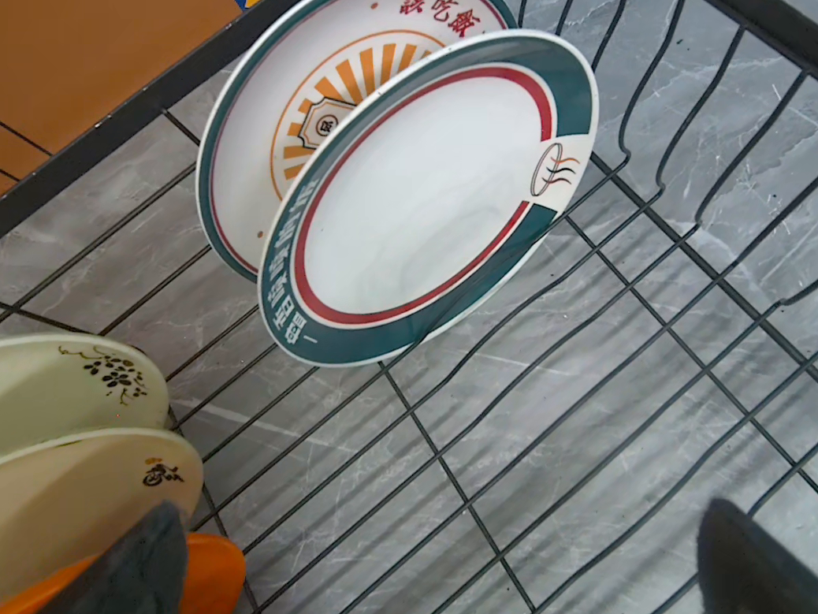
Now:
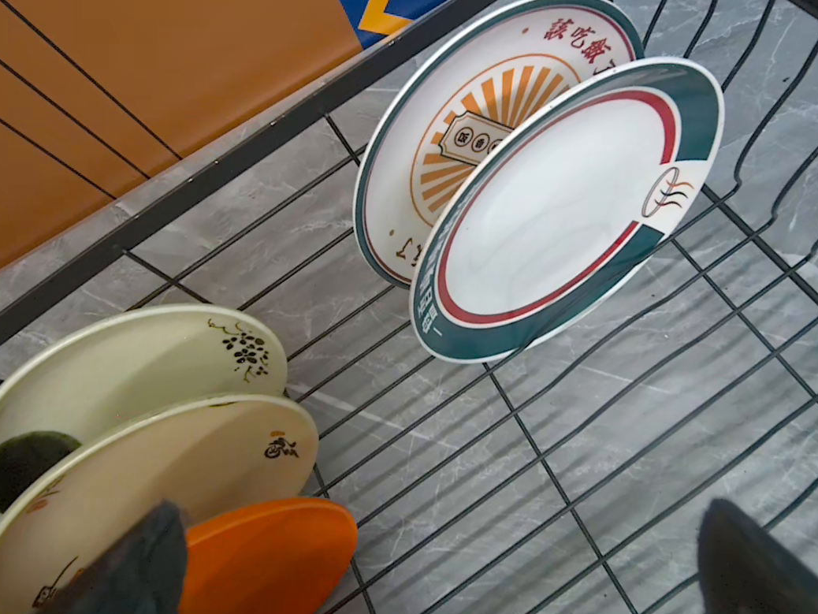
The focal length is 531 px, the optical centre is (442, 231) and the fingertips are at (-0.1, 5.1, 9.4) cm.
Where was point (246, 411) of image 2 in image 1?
[105, 446]
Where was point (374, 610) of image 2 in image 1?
out of view
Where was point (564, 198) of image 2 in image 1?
[438, 183]
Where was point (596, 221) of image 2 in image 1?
[482, 203]
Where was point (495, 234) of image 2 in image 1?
[362, 228]
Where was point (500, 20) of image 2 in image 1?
out of view
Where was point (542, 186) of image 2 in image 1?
[414, 171]
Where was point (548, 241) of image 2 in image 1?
[435, 228]
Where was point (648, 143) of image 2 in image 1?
[522, 121]
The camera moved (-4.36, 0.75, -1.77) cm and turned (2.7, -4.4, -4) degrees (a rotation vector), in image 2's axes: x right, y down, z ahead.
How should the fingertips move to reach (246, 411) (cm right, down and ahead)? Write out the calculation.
Same point in image 1: (105, 446)
Lens distortion: small
With the camera's turn undone = (105, 446) rotated by (-2.7, 4.4, 4) degrees = (140, 443)
Shift in x = 140 - 246 = -106 px
Pixels from centre = 140 - 442 = -302 px
Depth = (focal length * move right - pixels from centre * move ahead) / shift = (531 * (-4.36) - (-302) * (-1.77)) / (-106) = (-2315.16 - 534.54) / (-106) = -2849.7 / (-106) = 26.9 cm
Right of the camera ~ -10.0 cm
Down from the camera ~ 8.6 cm
Offset = (right, down, depth) - fingertips = (-10.0, 8.6, 26.9) - (-0.1, 5.1, 9.4) = (-9.9, 3.5, 17.5) cm
Is that point where the fingertips would close? no
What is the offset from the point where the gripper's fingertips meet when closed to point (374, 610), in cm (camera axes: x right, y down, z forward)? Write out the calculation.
Same point in image 1: out of view, so can't triangulate
Depth by eye ~ 29.7 cm
Right of the camera ~ -3.8 cm
Down from the camera ~ 19.9 cm
Offset = (right, down, depth) - fingertips = (-3.8, 19.9, 29.7) - (-0.1, 5.1, 9.4) = (-3.7, 14.8, 20.3) cm
Is that point where the fingertips would close? no
